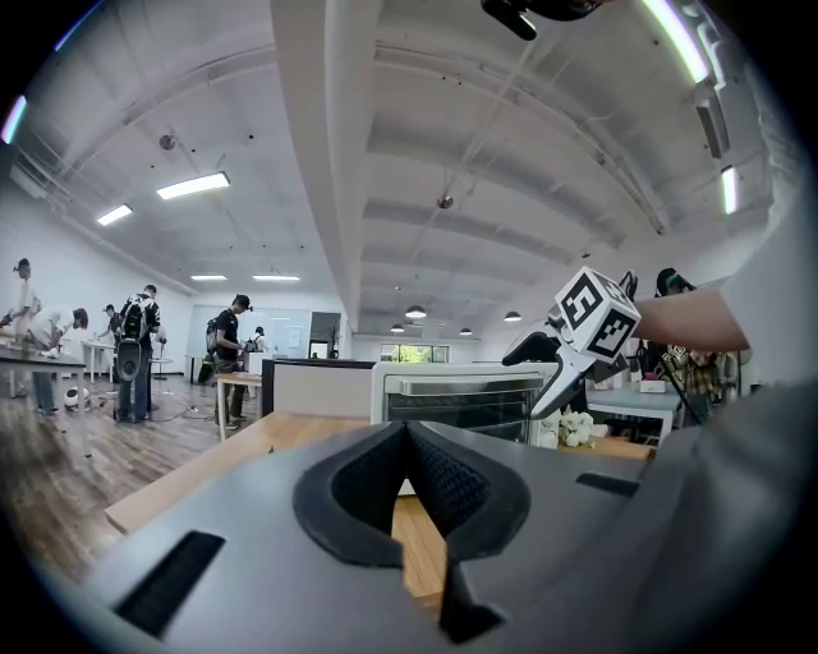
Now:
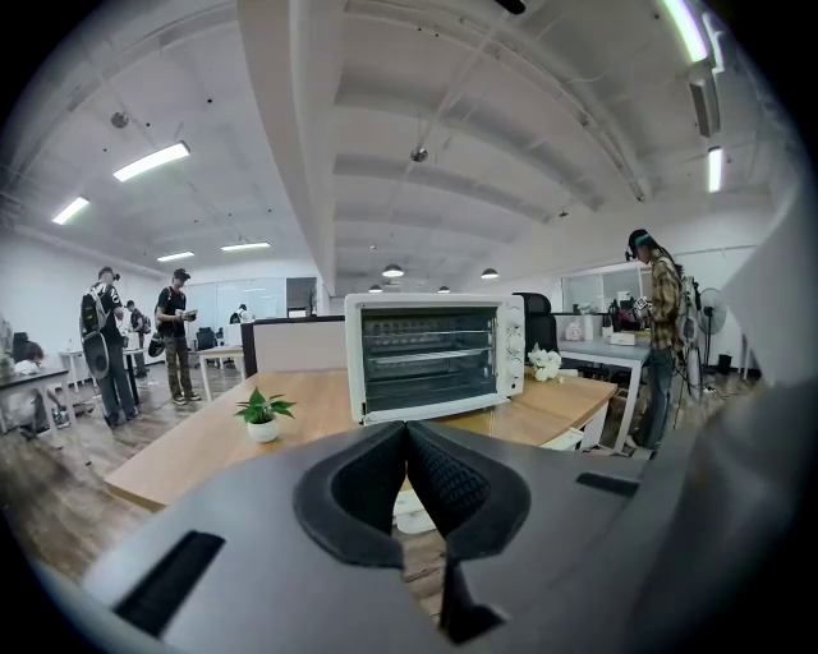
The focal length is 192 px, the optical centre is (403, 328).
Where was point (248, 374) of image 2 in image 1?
[264, 412]
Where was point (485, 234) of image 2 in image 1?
[507, 277]
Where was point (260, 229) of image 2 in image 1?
[291, 263]
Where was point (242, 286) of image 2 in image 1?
[269, 314]
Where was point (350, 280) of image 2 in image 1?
[374, 317]
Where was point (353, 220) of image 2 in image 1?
[380, 261]
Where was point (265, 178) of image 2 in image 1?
[299, 216]
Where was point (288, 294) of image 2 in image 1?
[312, 327]
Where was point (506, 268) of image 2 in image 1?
[529, 312]
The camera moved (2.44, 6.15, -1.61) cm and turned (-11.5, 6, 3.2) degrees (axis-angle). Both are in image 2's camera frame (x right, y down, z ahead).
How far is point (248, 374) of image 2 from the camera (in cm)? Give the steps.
In image 1: (264, 412)
Lens distortion: too large to triangulate
Estimated depth ~ 85.2 cm
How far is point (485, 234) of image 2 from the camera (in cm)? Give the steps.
In image 1: (507, 277)
Lens distortion: too large to triangulate
Estimated depth ~ 467.9 cm
